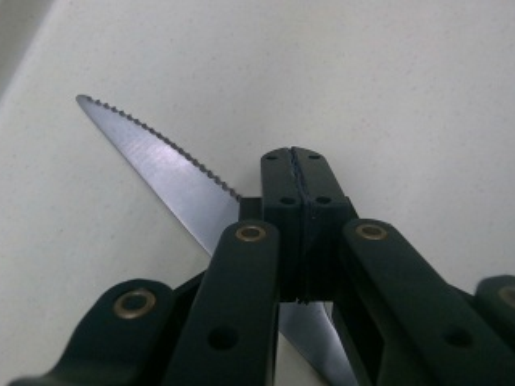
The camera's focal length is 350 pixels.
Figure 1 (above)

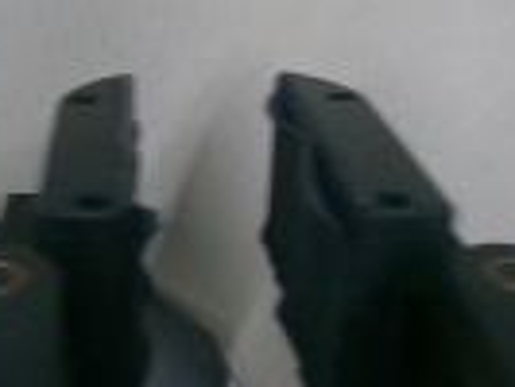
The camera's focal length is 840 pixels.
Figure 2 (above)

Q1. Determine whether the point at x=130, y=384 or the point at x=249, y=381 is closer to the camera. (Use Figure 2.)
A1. The point at x=130, y=384

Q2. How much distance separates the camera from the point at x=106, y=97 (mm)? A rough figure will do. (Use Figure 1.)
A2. ~127 millimeters

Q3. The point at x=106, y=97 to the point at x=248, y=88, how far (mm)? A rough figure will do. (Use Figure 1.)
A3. ~51 millimeters

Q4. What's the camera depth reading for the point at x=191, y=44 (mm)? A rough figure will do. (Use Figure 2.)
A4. ~132 millimeters

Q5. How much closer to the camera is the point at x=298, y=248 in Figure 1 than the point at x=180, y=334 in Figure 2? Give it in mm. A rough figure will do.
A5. 40 millimeters

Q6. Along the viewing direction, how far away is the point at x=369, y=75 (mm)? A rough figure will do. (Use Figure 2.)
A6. ~135 millimeters

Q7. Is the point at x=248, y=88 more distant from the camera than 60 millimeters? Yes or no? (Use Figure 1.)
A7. Yes

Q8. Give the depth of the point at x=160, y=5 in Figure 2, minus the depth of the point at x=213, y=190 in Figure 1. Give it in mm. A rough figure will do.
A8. 27 millimeters

